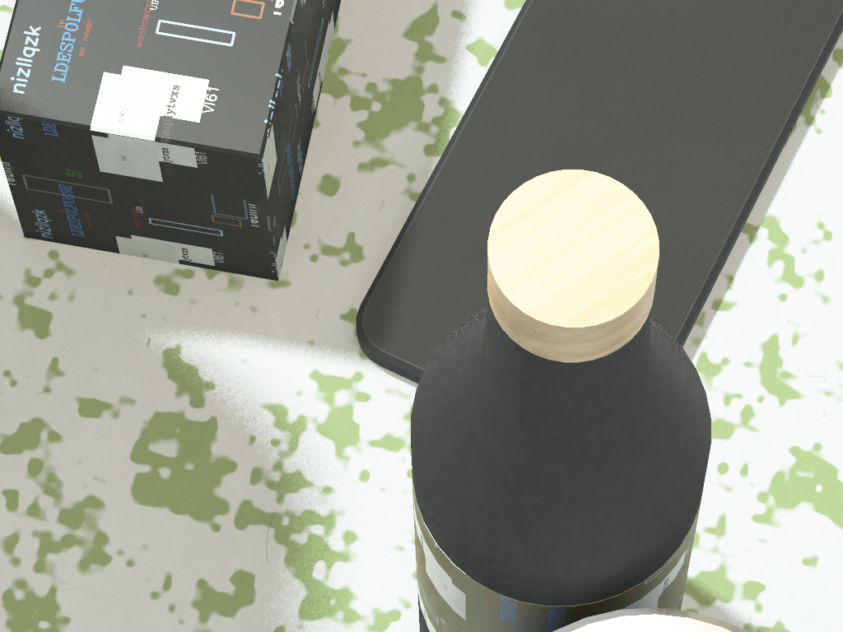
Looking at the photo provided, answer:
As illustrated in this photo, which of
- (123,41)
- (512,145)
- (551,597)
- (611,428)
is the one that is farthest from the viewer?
(512,145)

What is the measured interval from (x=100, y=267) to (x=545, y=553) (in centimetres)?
21.4

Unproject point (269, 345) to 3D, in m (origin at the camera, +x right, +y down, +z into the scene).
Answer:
(-0.037, 0.007, 0.860)

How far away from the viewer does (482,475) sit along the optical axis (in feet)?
2.231

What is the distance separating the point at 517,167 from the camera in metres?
0.867

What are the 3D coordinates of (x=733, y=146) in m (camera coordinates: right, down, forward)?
(0.077, -0.042, 0.869)

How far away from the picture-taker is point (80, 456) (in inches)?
33.45

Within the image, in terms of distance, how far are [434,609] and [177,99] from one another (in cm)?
13.1

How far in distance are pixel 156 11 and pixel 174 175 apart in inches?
1.50

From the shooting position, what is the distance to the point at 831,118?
0.880 metres

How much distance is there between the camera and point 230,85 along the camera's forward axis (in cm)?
80.3

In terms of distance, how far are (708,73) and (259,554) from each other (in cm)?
16.4

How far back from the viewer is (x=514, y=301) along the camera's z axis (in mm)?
614

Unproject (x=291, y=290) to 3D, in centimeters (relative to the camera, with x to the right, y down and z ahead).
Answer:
(-3.2, -0.6, 86.5)

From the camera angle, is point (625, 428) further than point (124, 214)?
No

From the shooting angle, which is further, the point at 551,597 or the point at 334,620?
the point at 334,620

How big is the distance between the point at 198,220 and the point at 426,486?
16.0cm

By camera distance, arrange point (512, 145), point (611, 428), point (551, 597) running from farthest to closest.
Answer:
1. point (512, 145)
2. point (551, 597)
3. point (611, 428)

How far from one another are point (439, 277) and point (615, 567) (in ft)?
0.570

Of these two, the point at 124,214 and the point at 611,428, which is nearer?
the point at 611,428

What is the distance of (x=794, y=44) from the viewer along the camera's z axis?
2.882 ft

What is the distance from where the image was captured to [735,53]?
87.8cm

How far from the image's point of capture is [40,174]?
831 mm
